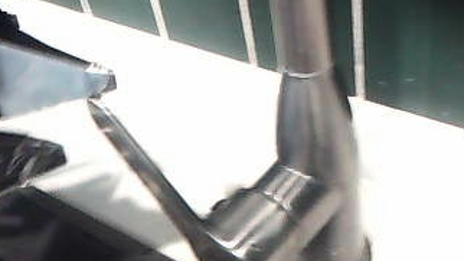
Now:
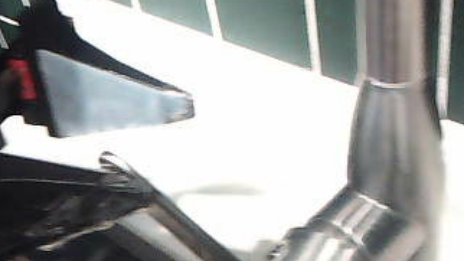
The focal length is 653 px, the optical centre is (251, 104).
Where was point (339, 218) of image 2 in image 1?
[270, 188]
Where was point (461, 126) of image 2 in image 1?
[374, 105]
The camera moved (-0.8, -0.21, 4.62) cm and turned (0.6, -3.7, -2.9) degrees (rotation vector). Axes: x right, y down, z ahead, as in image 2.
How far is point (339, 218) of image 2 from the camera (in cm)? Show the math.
Match in image 1: (270, 188)
Lens distortion: small
With the camera's turn undone = (270, 188) rotated by (-0.6, 3.7, 2.9) degrees = (308, 197)
Disparity in x = 308 − 339 = -31 px
Pixels from centre = 308 − 251 = 57 px
Depth = (focal length × move right − pixels from centre × move ahead) ÷ disparity = (653 × (-0.8) − 57 × 4.62) ÷ (-31) = (-522.4 − 263.34) ÷ (-31) = -785.74 ÷ (-31) = 25.3 cm
